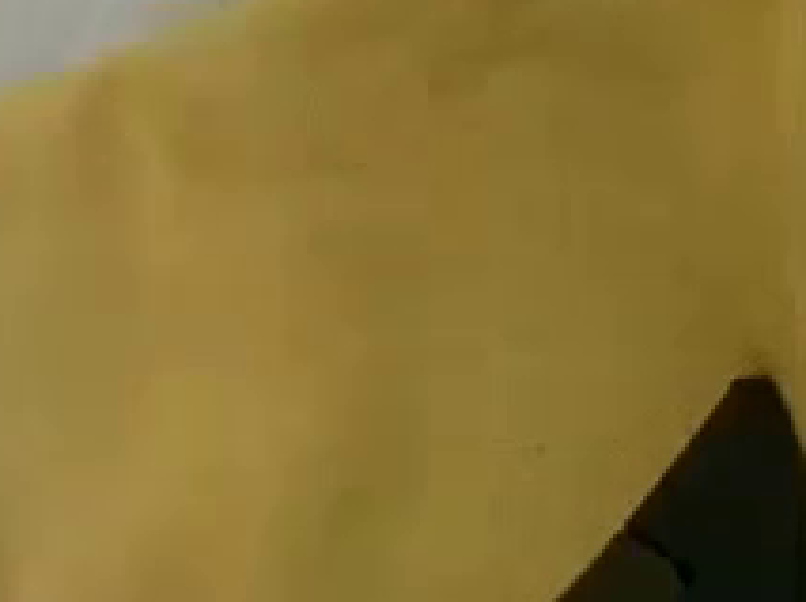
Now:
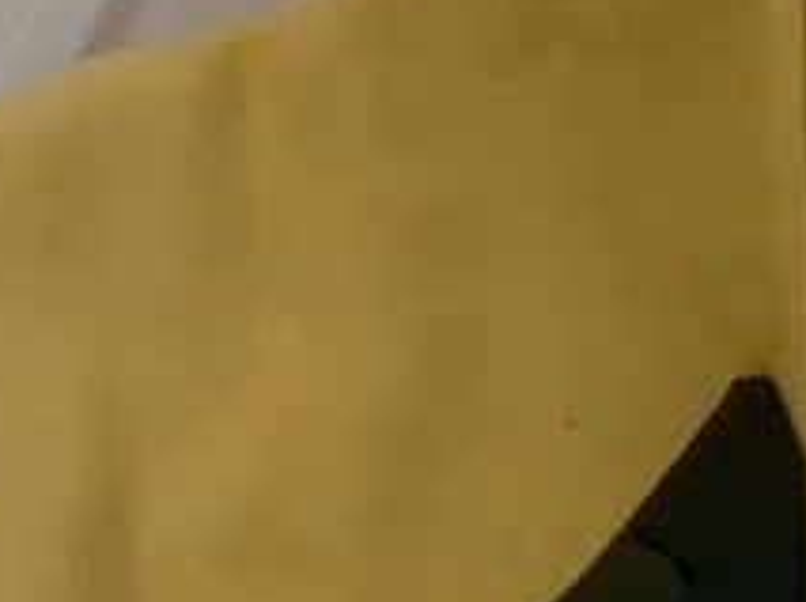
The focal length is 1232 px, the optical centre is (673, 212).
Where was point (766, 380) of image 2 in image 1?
on the gripper
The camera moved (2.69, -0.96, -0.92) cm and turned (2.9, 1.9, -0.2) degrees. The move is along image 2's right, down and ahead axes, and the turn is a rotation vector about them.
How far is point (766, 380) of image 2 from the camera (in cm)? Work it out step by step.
In image 1: it moves with the camera, so can't triangulate
Estimated depth ≈ 10.3 cm
